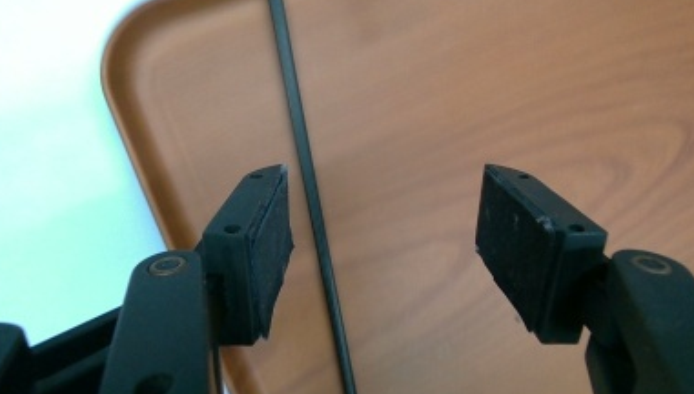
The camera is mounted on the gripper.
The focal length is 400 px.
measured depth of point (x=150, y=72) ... 15.5 centimeters
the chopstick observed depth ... 16.2 centimeters
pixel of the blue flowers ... not visible
